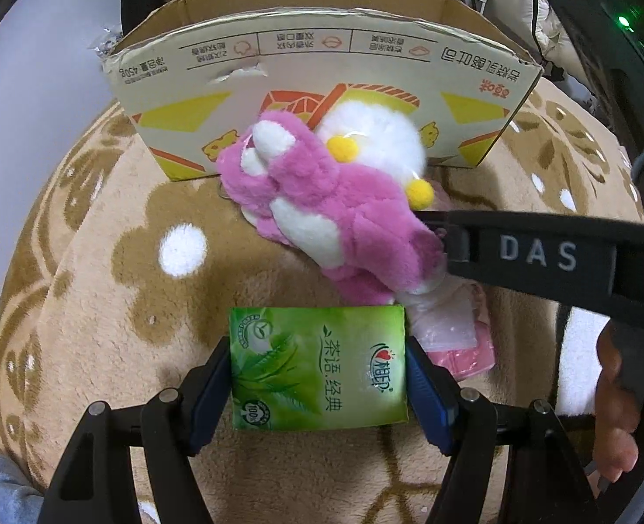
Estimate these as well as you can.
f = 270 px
The pink plush bear seen at (335, 203) — depth? Use metres. Return JSON. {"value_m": 0.102}
